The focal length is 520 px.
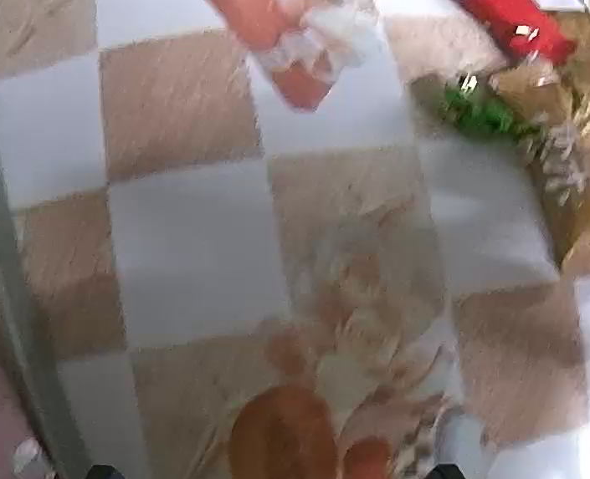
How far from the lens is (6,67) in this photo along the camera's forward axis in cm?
19.6

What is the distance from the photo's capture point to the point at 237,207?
191 mm

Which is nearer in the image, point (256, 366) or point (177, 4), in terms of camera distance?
point (256, 366)

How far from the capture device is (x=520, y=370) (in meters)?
0.188

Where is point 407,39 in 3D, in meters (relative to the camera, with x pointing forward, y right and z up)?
(0.214, 0.050, 0.090)

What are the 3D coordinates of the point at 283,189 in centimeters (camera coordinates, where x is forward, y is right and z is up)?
(19.4, -0.4, 1.9)

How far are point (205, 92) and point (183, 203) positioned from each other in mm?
48

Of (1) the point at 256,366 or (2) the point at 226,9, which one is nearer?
(1) the point at 256,366

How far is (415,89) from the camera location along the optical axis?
0.208 m

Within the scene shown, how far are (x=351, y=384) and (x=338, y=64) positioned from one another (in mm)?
129

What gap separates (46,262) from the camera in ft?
0.589

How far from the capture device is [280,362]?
0.180 m

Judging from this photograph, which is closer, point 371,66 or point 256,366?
point 256,366

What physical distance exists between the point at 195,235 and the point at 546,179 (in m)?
0.144

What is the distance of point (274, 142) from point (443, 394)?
0.379ft

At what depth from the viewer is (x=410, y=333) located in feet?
0.612

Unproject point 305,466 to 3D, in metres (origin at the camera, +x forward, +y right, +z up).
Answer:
(0.173, 0.004, -0.081)

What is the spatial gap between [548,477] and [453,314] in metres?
0.083

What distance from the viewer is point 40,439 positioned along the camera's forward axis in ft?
0.468

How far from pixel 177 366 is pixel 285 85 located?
0.118 metres

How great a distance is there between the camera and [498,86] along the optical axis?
7.93 inches
